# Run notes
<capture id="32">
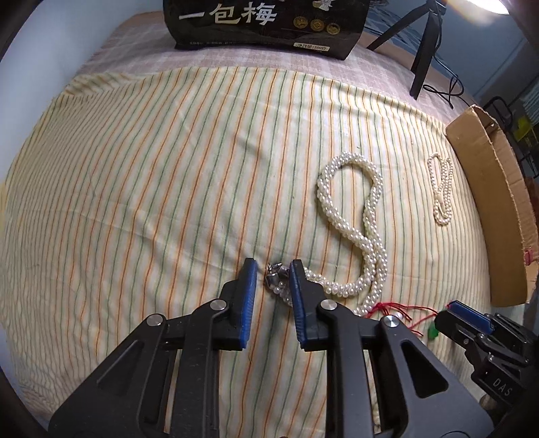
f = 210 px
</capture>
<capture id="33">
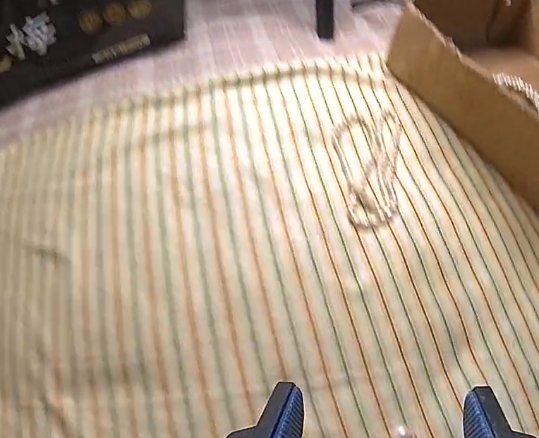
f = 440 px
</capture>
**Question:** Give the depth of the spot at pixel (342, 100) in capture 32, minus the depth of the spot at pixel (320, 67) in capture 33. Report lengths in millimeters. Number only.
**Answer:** -131

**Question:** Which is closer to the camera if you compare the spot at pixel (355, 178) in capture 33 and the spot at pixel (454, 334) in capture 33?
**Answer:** spot at pixel (454, 334) in capture 33

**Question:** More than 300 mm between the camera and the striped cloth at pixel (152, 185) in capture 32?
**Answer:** no

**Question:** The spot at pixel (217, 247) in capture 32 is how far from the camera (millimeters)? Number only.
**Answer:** 119

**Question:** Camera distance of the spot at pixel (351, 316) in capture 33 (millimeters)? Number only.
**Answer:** 202

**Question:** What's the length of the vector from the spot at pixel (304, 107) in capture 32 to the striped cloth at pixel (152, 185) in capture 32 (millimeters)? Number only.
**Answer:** 136

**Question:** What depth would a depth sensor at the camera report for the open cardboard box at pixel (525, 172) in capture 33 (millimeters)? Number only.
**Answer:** 231

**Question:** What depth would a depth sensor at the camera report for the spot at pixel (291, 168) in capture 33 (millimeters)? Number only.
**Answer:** 257

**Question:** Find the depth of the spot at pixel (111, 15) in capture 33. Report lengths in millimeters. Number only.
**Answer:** 298

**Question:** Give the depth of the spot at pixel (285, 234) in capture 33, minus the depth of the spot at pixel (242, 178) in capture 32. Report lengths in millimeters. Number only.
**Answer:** 94

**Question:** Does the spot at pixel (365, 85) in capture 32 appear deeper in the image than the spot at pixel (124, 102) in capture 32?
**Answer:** yes

